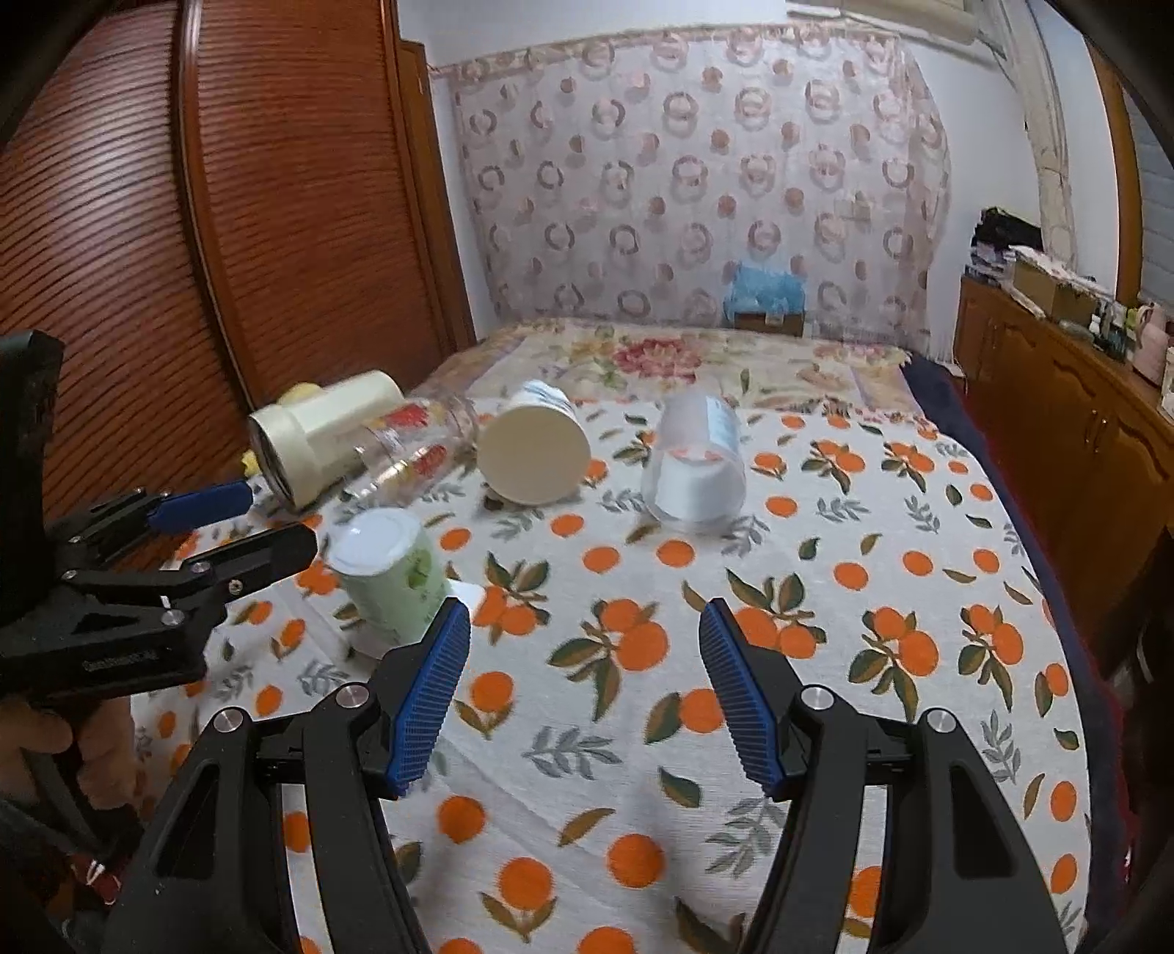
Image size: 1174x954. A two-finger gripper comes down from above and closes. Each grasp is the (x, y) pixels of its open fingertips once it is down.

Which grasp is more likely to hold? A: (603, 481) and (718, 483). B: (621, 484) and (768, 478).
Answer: B

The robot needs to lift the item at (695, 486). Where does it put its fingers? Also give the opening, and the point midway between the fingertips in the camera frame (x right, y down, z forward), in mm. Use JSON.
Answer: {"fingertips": [[638, 454], [754, 457]], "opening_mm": 74, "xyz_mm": [70, -24, 277]}

